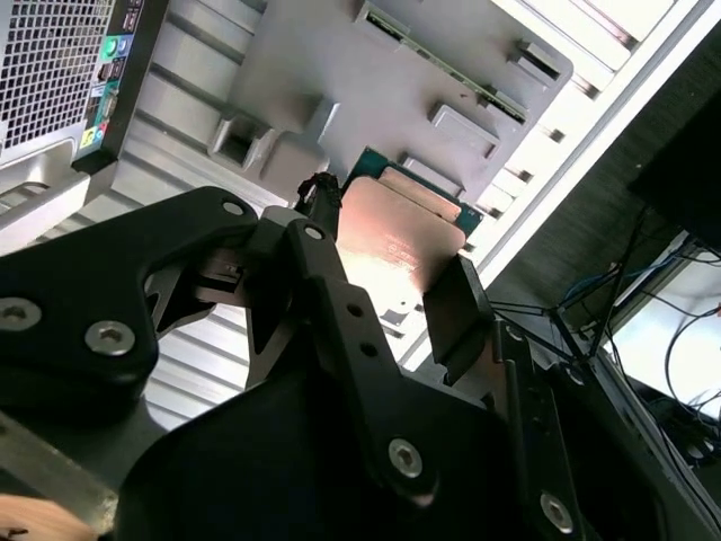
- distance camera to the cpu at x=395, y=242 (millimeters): 150
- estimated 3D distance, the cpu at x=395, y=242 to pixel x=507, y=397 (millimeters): 70
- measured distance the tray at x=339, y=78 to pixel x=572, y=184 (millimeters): 215
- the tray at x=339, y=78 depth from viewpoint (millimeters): 337
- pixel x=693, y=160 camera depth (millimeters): 1096
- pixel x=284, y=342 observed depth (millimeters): 96
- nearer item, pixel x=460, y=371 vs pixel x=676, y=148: pixel x=460, y=371
